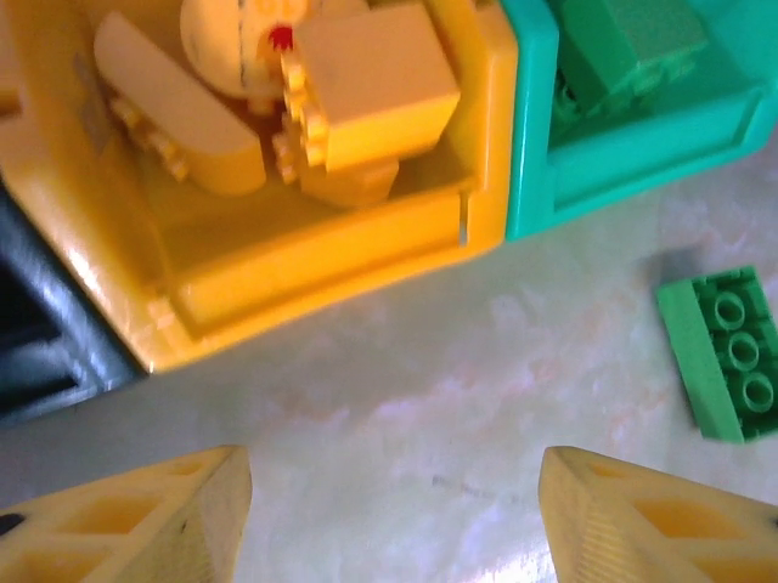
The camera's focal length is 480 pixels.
[request] Considering only the image's vertical axis, to reach the loose green lego at (729, 358), which way does the orange-yellow bin at (365, 261) need to move?
[a] up [b] down
[reply] [b]
[request] Is the loose green lego at (729, 358) to the left or right of the orange-yellow bin at (365, 261) in the image?
[a] left [b] right
[reply] [b]
